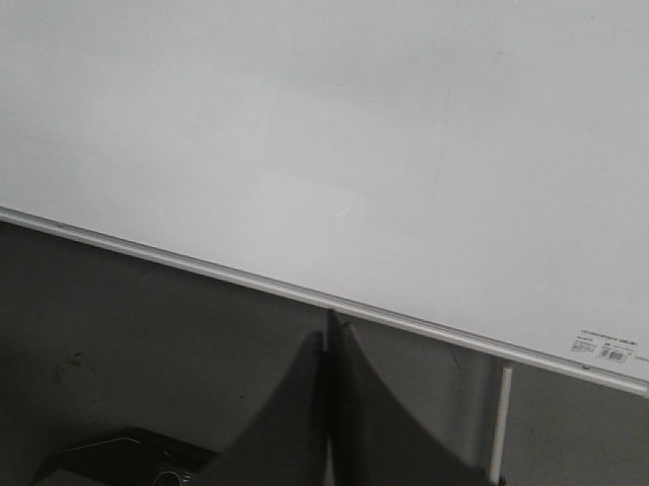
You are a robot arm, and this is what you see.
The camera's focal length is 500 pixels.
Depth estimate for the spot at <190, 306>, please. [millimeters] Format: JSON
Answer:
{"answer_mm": 1190}
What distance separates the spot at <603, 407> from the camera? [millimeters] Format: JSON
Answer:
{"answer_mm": 1025}
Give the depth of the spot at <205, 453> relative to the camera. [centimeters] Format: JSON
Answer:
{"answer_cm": 103.9}
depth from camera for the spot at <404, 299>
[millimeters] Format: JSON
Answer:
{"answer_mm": 459}
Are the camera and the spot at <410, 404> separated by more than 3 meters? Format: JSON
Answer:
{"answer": false}
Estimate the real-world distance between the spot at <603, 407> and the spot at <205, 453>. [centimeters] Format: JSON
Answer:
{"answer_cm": 82.1}
